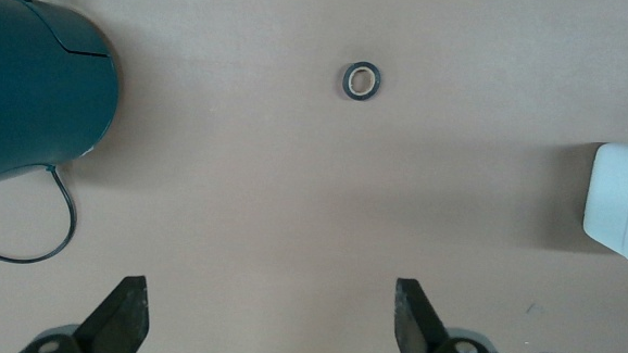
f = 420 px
the black tape roll physical width: 5.2 cm
deeper of the large dark teal cylinder and the black tape roll: the black tape roll
